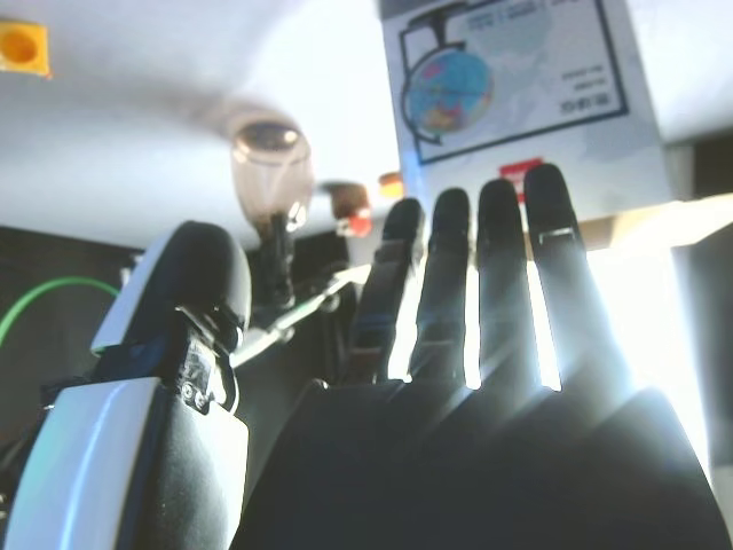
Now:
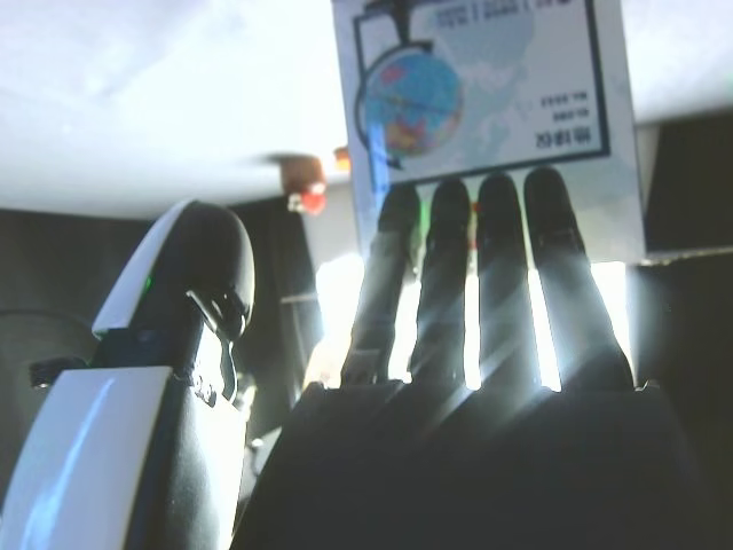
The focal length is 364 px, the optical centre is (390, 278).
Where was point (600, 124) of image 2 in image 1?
[617, 89]
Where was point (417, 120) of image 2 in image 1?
[454, 104]
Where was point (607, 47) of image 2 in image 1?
[616, 28]
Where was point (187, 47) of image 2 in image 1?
[263, 71]
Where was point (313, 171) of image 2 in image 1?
[359, 197]
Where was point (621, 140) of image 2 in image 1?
[637, 100]
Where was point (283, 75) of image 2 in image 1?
[338, 96]
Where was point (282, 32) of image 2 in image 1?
[340, 55]
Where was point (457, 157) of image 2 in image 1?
[491, 129]
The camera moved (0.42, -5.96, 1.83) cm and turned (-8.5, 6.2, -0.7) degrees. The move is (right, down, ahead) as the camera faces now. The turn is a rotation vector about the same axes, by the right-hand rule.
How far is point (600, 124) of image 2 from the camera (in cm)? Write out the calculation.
Match in image 1: (617, 89)
Lens distortion: too large to triangulate
Depth by eye ≈ 18.0 cm
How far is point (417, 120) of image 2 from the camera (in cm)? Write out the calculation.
Match in image 1: (454, 104)
Lens distortion: small
With the camera's turn undone = (454, 104) rotated by (8.5, -6.2, 0.7) degrees = (420, 36)
Disparity in y = 36 - 120 = -84 px
Pixels from centre = 36 - 278 = -242 px
Depth = (focal length × move down - pixels from centre × move ahead) / disparity = (364 × (-5.96) - (-242) × 1.83) / (-84) = (-2169.44 - (-442.86)) / (-84) = -1726.58 / (-84) = 20.6 cm
